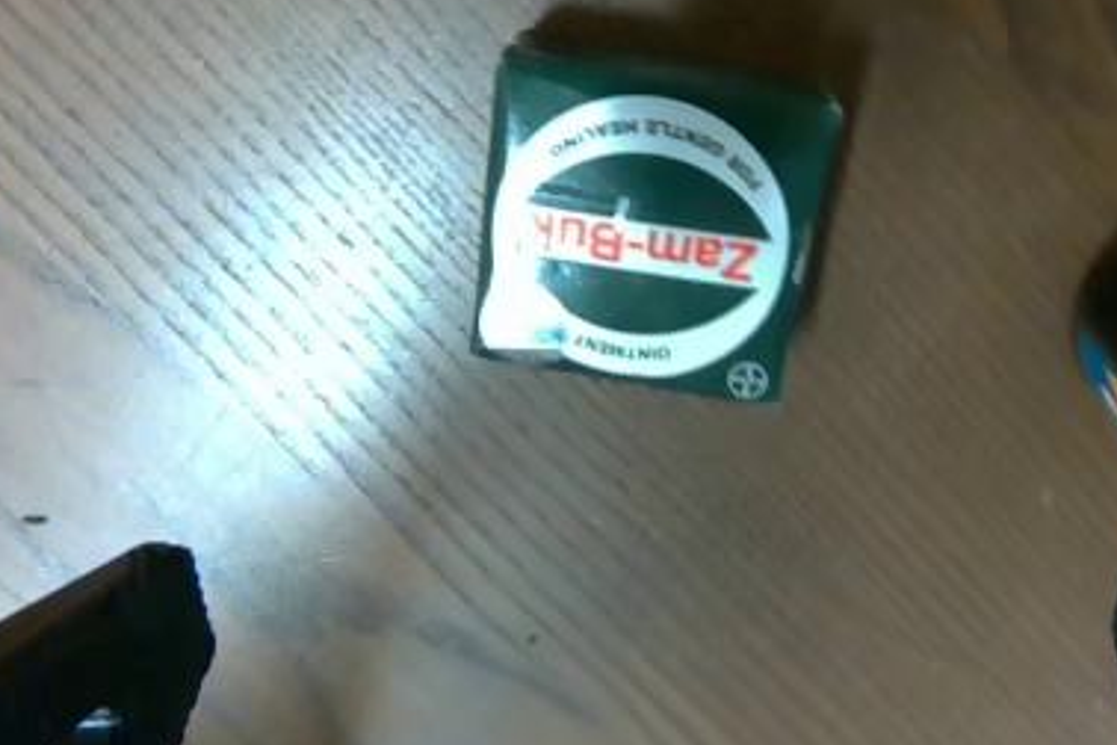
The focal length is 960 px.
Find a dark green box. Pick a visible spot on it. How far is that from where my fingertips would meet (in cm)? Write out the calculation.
Where the fingertips would meet: pixel (627, 590), depth ≈ 9.5 cm
Dark green box: pixel (660, 175), depth ≈ 17.6 cm
Ahead = object depth − fingertip depth = 17.6 − 9.5 = 8.1 cm
Right of the fingertips ≈ 0.5 cm
Down from the fingertips ≈ -4.7 cm
Distance = √(ahead² + right² + down²) = √(8.1² + 0.5² + (-4.7)²) = 9.4 cm
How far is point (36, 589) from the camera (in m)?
0.25
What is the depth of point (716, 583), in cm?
23.6
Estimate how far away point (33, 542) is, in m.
0.24
